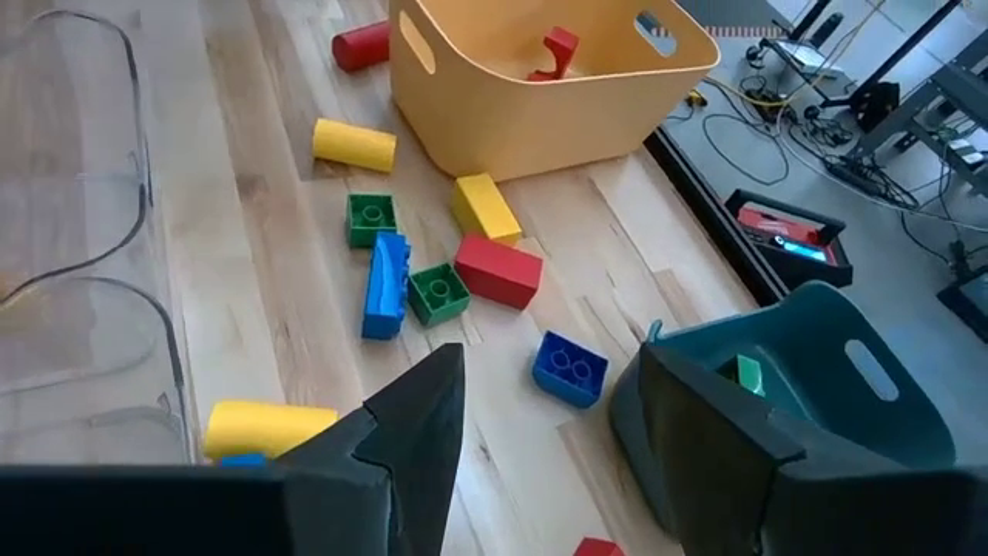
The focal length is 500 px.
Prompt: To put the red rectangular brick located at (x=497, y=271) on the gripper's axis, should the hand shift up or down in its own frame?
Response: down

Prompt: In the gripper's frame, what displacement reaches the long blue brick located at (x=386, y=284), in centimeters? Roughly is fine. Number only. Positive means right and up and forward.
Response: [-8, -6, 19]

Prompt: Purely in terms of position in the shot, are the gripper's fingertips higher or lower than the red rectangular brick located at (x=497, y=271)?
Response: Lower.

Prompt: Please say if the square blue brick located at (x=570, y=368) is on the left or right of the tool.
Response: right

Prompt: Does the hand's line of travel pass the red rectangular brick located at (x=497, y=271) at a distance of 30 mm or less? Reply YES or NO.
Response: NO.

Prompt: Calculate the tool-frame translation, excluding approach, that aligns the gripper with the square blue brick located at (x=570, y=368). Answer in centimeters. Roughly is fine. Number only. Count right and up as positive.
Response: [4, -12]

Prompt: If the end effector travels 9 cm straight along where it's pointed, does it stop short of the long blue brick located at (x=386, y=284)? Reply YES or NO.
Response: YES.

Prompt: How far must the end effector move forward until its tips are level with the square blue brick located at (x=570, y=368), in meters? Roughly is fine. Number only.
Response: 0.20

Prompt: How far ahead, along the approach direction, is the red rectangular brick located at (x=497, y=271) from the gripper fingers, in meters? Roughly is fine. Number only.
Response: 0.23

